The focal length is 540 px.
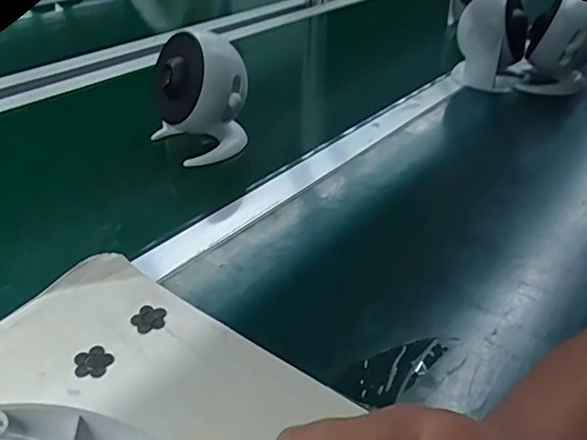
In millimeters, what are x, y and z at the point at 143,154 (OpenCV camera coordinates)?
(-189, -82, 684)

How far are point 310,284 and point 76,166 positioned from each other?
356mm

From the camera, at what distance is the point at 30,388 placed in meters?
0.368

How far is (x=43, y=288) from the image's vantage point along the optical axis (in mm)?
449

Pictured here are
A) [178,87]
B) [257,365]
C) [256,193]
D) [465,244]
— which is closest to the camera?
[257,365]

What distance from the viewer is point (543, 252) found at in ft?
1.641

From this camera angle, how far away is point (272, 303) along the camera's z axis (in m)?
0.435

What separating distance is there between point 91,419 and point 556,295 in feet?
1.291

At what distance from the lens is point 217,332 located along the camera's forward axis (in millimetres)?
412

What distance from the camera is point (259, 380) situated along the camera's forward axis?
0.380m

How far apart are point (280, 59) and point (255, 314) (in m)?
1.074

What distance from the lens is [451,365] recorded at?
0.390 m

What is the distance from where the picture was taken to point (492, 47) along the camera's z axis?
811 mm

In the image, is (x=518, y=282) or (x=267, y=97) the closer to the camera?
(x=518, y=282)

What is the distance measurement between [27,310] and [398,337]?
0.287 metres

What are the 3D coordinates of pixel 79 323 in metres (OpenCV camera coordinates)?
(-0.162, 0.078, 0.412)

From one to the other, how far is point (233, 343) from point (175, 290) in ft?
0.252

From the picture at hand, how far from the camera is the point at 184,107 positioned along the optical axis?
1.994 ft

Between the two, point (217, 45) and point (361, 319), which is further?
point (217, 45)

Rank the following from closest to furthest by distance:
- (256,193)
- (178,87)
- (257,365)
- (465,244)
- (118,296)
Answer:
1. (257,365)
2. (118,296)
3. (465,244)
4. (178,87)
5. (256,193)

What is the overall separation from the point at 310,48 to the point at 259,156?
0.401m

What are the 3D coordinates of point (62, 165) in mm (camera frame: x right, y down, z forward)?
(-273, -65, 644)
